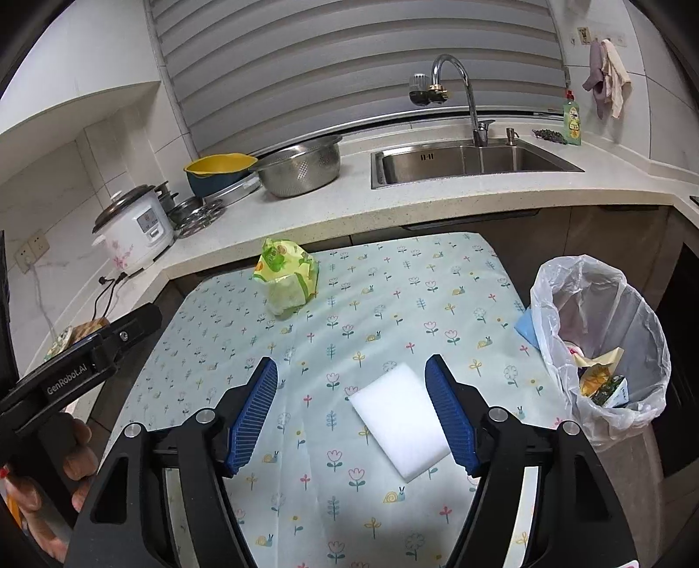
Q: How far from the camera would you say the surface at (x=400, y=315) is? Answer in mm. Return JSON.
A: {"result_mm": 357}
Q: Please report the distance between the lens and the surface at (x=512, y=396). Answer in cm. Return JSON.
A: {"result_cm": 22.5}
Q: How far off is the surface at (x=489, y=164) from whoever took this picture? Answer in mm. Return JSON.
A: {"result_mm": 781}
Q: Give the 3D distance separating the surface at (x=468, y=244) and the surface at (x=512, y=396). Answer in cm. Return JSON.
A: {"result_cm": 29.1}
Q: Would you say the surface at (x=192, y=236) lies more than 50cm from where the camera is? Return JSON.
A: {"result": true}
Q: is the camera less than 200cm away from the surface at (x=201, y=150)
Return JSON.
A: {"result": true}
